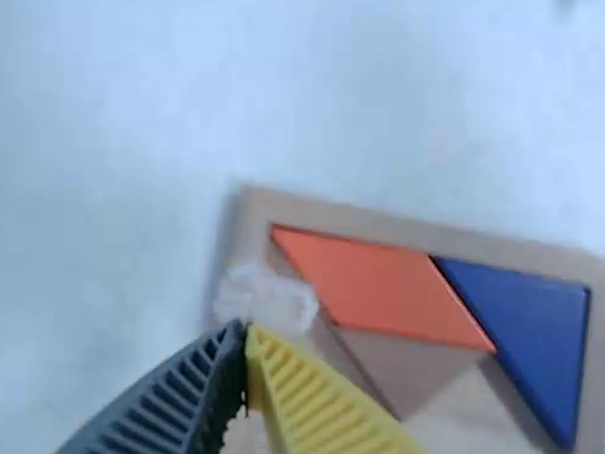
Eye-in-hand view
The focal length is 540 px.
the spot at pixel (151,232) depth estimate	165 mm
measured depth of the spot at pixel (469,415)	168 mm
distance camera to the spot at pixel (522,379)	167 mm
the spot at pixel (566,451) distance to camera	166 mm
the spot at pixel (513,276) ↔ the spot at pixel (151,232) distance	113 mm
